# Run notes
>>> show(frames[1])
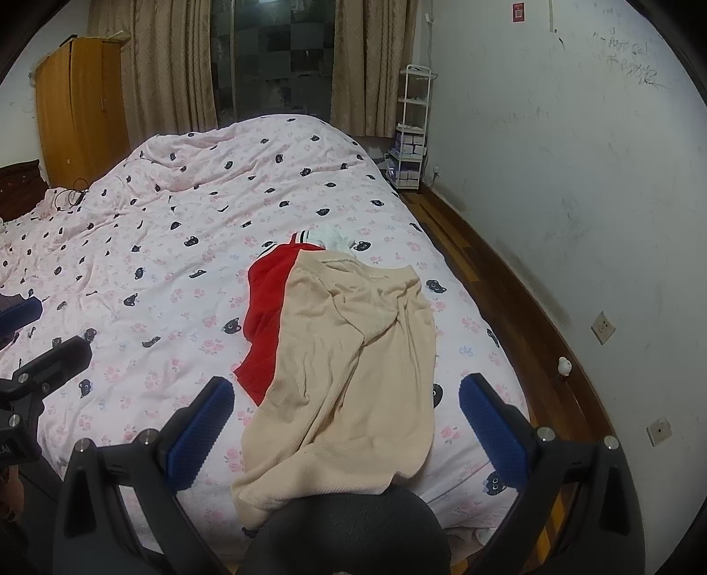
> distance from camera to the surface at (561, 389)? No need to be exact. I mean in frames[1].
Roughly 800 millimetres
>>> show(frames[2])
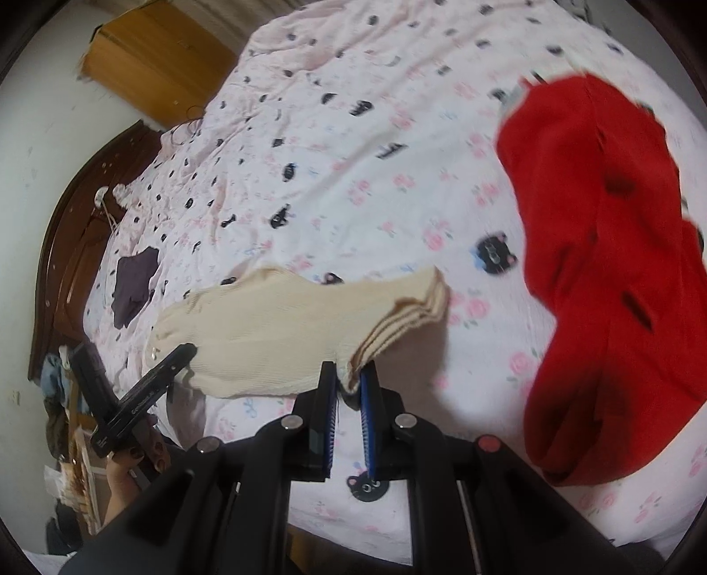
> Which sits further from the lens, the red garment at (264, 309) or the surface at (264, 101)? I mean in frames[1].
The surface at (264, 101)
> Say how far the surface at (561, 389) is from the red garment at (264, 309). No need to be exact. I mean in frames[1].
Roughly 1114 millimetres
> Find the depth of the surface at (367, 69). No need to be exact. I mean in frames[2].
Roughly 380 millimetres
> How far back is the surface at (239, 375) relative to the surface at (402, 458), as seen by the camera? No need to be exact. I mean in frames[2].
Roughly 159 millimetres
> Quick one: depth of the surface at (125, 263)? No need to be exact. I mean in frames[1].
Roughly 468 millimetres
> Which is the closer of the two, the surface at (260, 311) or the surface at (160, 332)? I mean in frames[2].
The surface at (260, 311)
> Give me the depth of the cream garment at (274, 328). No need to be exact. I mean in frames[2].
Roughly 227 millimetres
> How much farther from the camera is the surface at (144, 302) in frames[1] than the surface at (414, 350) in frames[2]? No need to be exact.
206 millimetres
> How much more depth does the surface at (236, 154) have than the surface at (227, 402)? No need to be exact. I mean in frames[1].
Roughly 689 millimetres
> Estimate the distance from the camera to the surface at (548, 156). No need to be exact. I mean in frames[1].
Roughly 815 millimetres
